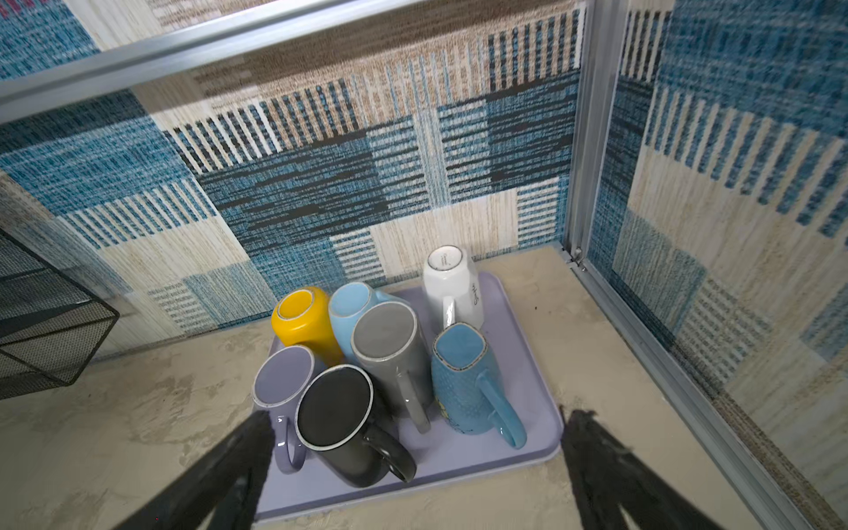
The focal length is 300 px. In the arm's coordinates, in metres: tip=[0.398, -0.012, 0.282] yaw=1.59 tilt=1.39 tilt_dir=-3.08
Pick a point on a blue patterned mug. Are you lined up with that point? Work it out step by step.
Blue patterned mug: pixel (472, 402)
Going straight down, the gripper lands: below the image
Error right in the image ≈ 0.014 m
Error up in the image ≈ 0.112 m
Image right, in the arm's axes = (cos(yaw), sin(yaw)) = (cos(1.59), sin(1.59)) = (-0.019, 1.000)
Image up, in the arm's axes = (-sin(yaw), cos(yaw)) = (-1.000, -0.019)
Move = error right * image right + error up * image up = 0.014 * (-0.019, 1.000) + 0.112 * (-1.000, -0.019) = (-0.112, 0.012) m
Target = tip + move = (0.398, -0.012) + (-0.112, 0.012) = (0.286, 0.000) m
Distance to move = sqrt((-0.112)^2 + 0.012^2) = 0.113 m
Lined up (within 0.02 m)? 0.113 >= 0.02, so no
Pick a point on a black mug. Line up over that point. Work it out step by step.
Black mug: pixel (346, 425)
Going straight down, the gripper lands: below the image
Error right in the image ≈ -0.103 m
Error up in the image ≈ 0.088 m
Image right, in the arm's axes = (cos(yaw), sin(yaw)) = (cos(1.59), sin(1.59)) = (-0.019, 1.000)
Image up, in the arm's axes = (-sin(yaw), cos(yaw)) = (-1.000, -0.019)
Move = error right * image right + error up * image up = -0.103 * (-0.019, 1.000) + 0.088 * (-1.000, -0.019) = (-0.086, -0.105) m
Target = tip + move = (0.398, -0.012) + (-0.086, -0.105) = (0.312, -0.117) m
Distance to move = sqrt((-0.086)^2 + (-0.105)^2) = 0.136 m
Lined up already (within 0.02 m)? 0.136 >= 0.02, so no
